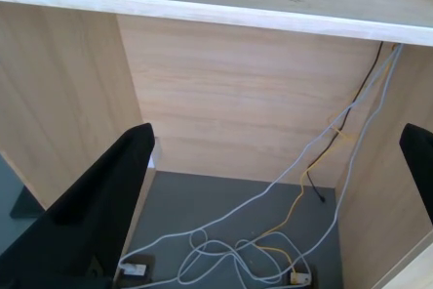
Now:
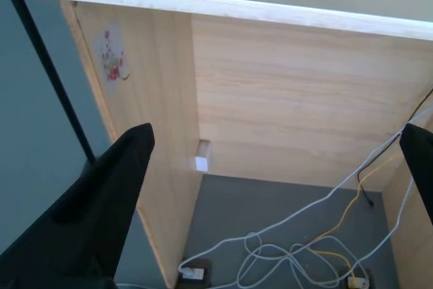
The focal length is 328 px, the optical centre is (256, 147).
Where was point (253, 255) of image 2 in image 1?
[196, 251]
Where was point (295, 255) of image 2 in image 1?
[238, 251]
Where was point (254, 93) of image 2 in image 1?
[190, 89]
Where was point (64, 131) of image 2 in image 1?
hidden
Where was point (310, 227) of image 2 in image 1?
[258, 223]
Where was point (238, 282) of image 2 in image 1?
[179, 278]
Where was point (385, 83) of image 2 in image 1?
[317, 78]
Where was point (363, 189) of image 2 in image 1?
[313, 185]
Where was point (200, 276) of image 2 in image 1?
[141, 272]
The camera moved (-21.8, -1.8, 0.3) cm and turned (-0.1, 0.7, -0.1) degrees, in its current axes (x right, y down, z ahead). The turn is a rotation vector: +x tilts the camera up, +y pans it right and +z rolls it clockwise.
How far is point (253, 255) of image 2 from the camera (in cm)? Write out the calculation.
Match in image 1: (196, 251)
Lens distortion: small
Without the rotation = (196, 251) rotated by (0.1, -0.7, 0.1) degrees = (192, 251)
Disparity in x = 192 − 253 = -61 px
Pixels from centre = 192 − 256 = -64 px
Depth = (focal length × move right − pixels from centre × move ahead) / disparity = (328 × (-21.8) − (-64) × 0.3) / (-61) = (-7150.4 − (-19.2)) / (-61) = -7131.2 / (-61) = 116.9 cm
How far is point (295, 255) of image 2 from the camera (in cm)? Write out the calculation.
Match in image 1: (238, 251)
Lens distortion: small
Without the rotation = (238, 251) rotated by (0.1, -0.7, 0.1) degrees = (234, 250)
Disparity in x = 234 − 295 = -61 px
Pixels from centre = 234 − 256 = -22 px
Depth = (focal length × move right − pixels from centre × move ahead) / disparity = (328 × (-21.8) − (-22) × 0.3) / (-61) = (-7150.4 − (-6.6)) / (-61) = -7143.8 / (-61) = 117.1 cm
